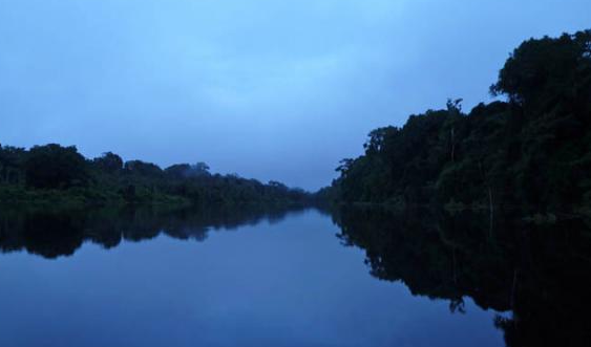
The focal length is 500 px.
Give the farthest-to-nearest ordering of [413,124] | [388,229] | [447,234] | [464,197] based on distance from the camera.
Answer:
[413,124] → [464,197] → [388,229] → [447,234]

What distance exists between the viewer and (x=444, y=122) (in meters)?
60.8

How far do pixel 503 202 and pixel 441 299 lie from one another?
129ft

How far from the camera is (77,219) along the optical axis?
28677 mm

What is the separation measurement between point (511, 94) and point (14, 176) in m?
61.3

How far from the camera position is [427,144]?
210ft

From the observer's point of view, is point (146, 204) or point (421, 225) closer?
point (421, 225)

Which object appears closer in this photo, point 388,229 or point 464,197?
point 388,229

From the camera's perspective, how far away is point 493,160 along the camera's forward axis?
139 ft

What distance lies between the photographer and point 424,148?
64.9 metres

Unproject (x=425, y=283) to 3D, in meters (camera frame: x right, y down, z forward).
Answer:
(2.56, 2.19, 10.16)

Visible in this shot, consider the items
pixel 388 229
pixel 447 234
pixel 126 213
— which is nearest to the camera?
pixel 447 234

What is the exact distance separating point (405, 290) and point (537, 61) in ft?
97.6

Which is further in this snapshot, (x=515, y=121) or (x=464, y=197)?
(x=464, y=197)

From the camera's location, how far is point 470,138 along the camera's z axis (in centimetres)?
5038

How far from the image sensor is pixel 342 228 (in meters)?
29.0

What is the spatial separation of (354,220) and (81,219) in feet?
61.6

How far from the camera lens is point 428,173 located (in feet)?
208

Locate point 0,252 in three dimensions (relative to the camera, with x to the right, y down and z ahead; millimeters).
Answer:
(-8005, 2141, 12970)

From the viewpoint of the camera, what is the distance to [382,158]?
76046mm

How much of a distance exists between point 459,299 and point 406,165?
59221 mm

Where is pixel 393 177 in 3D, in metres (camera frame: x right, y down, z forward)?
(13.47, 0.63, 71.35)

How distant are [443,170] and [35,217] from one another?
39.0 meters
